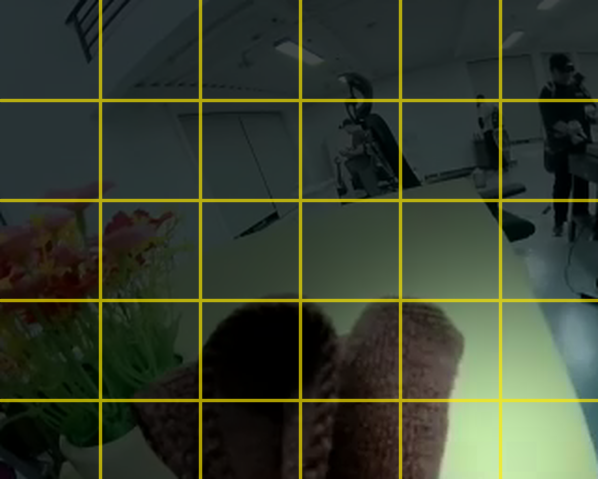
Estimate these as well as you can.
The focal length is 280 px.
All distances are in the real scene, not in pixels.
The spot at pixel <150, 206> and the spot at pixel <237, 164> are 2.09 m apart.
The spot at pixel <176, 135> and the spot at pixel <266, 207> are 2.21 m apart.
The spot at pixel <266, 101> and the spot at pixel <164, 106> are 2.71 m apart.
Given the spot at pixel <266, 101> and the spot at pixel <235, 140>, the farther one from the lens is the spot at pixel <266, 101>.
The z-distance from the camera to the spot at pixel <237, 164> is 4.98 m.
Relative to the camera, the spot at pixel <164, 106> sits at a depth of 3.65 m.
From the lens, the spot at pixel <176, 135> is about 3.75 m away.
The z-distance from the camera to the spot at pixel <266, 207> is 5.54 m.
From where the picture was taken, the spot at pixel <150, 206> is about 3.19 m away.
